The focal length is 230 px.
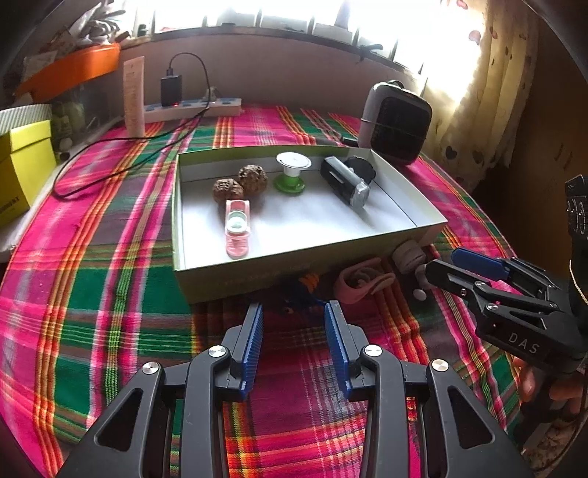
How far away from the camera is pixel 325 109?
21.92 inches

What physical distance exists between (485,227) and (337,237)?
31.1 cm

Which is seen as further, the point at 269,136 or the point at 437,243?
the point at 269,136

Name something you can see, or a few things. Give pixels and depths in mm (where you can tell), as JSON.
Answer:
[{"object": "green-and-white spool", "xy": [292, 173], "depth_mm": 214}, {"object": "shallow green-and-white box", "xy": [180, 228]}, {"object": "pink strap", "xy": [362, 283], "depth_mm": 148}, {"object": "pink case", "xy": [237, 228], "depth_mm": 150}]

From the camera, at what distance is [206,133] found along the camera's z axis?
307 mm

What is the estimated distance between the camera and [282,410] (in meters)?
0.102

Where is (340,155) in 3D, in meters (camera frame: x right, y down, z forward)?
(0.058, -0.118, 0.263)

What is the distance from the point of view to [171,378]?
64mm

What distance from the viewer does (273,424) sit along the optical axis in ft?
0.311

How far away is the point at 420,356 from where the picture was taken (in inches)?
5.22

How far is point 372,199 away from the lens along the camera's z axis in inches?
9.79

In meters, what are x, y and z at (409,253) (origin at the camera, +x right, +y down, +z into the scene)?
(0.096, 0.003, 0.170)

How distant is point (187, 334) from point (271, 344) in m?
0.052

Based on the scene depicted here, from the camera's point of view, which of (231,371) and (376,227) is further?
(376,227)

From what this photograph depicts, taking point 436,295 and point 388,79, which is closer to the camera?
point 436,295

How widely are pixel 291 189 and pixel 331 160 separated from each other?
0.060 metres

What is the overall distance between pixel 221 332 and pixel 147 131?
15.60 inches

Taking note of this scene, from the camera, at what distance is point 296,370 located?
0.389 ft
